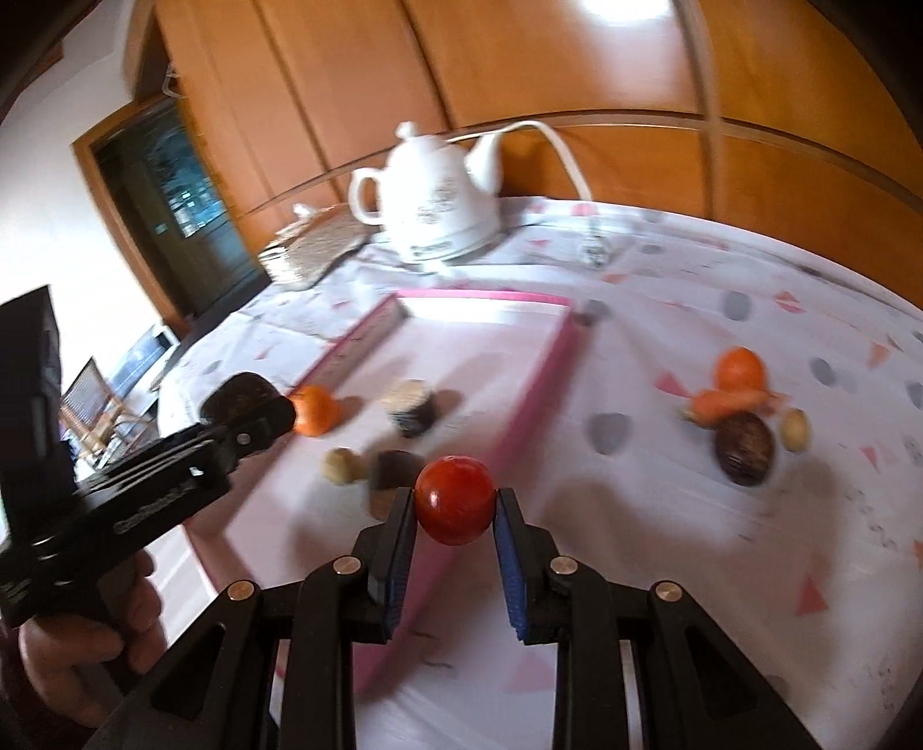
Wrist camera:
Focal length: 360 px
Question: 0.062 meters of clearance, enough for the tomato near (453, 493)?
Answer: yes

